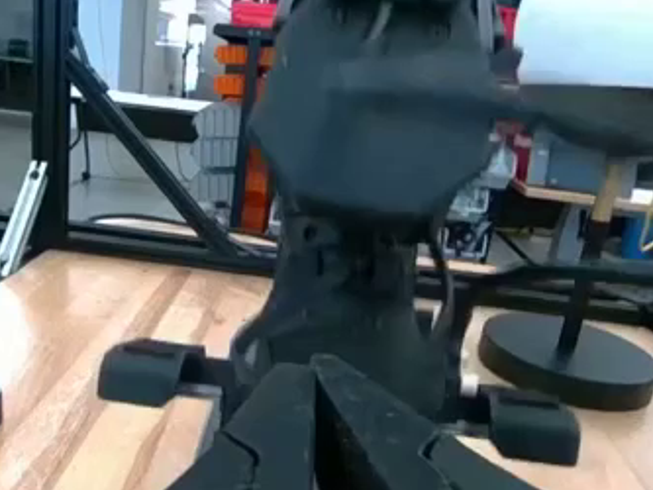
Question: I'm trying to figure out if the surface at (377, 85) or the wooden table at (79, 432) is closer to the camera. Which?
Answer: The surface at (377, 85) is closer to the camera.

